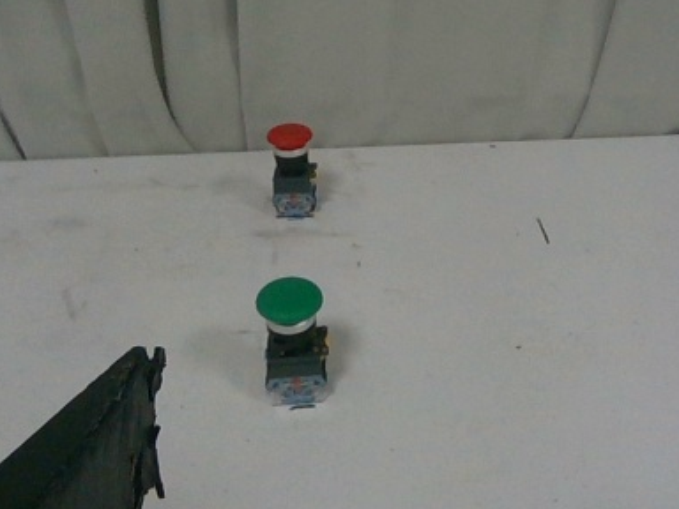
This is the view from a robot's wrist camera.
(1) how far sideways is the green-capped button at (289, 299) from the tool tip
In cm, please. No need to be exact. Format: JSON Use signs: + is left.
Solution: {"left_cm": 5}
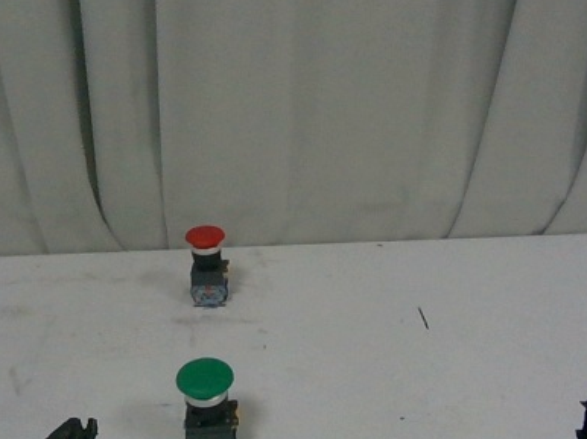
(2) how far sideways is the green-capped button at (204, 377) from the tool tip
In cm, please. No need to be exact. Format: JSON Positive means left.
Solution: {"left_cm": 5}
